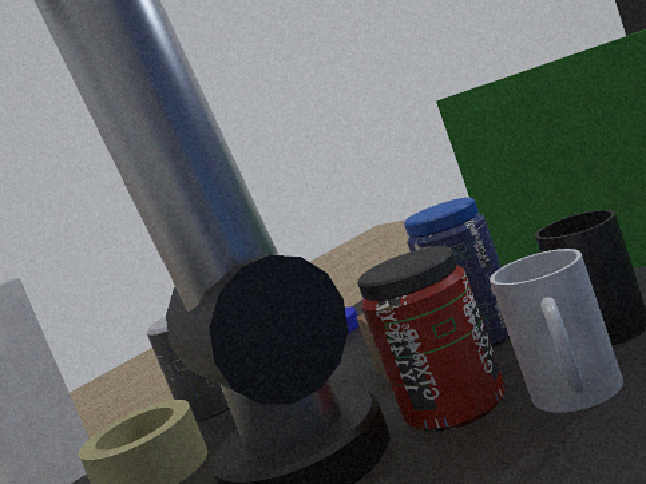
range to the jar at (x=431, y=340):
56.9 centimetres.
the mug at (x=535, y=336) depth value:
54.2 centimetres.
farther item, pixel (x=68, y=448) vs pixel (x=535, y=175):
Pixel (x=68, y=448).
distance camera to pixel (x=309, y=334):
55.5 centimetres.
